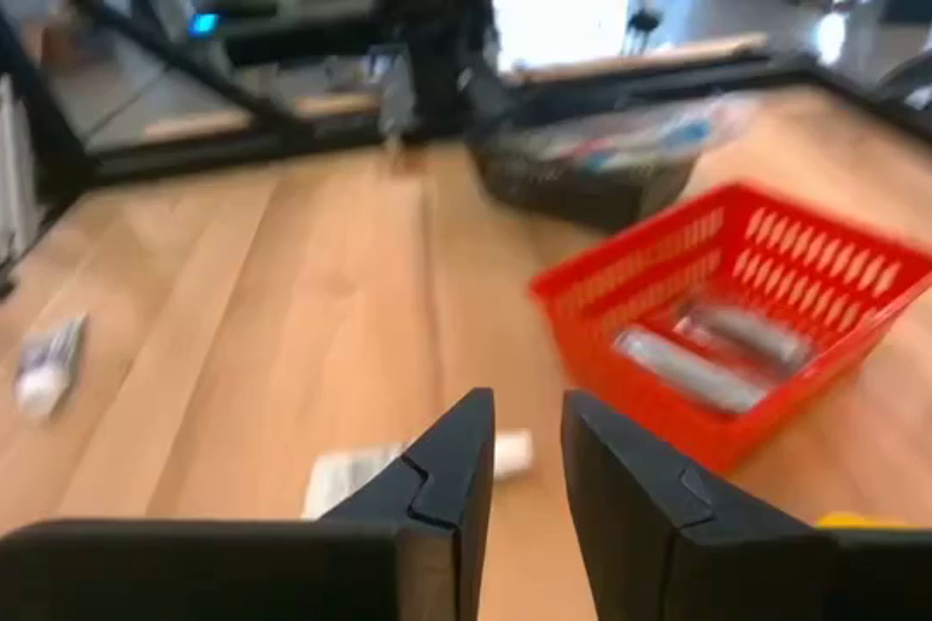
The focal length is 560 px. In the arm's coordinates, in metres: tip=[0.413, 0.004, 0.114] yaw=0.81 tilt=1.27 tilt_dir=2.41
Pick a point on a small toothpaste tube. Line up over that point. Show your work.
Small toothpaste tube: at (50, 347)
Going straight down, the gripper lands: below the image
Error right in the image ~ -0.284 m
Error up in the image ~ 0.173 m
Image right, in the arm's axes = (cos(yaw), sin(yaw)) = (cos(0.81), sin(0.81)) = (0.689, 0.724)
Image up, in the arm's axes = (-sin(yaw), cos(yaw)) = (-0.724, 0.689)
Move = error right * image right + error up * image up = -0.284 * (0.689, 0.724) + 0.173 * (-0.724, 0.689) = (-0.321, -0.086) m
New position = tip + move = (0.413, 0.004) + (-0.321, -0.086) = (0.092, -0.082) m
Distance to move = sqrt((-0.321)**2 + (-0.086)**2) = 0.332 m
Already lined up (within 0.02 m)? 0.332 >= 0.02, so no
